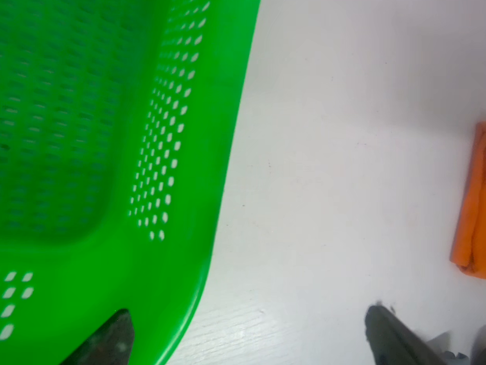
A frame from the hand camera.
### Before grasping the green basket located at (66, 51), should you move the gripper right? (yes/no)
no

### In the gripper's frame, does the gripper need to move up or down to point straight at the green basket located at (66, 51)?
The gripper should go up.

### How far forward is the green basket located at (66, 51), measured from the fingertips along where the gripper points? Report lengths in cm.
Around 10.8 centimetres to go.

